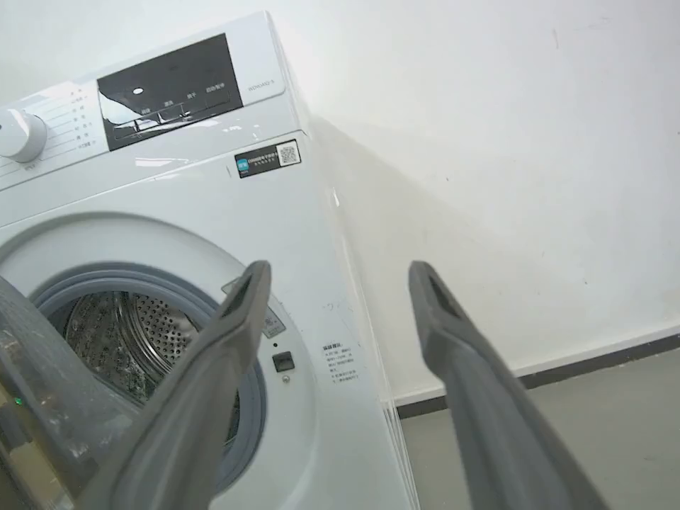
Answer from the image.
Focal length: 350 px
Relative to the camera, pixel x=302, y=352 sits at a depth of 405 millimetres.
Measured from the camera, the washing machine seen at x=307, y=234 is 364 millimetres away.
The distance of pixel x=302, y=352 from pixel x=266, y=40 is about 338 millimetres.
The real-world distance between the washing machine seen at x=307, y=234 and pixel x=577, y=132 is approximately 802 millimetres.
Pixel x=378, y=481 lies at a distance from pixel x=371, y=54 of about 837 millimetres.
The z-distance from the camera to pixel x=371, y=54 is 805 millimetres.
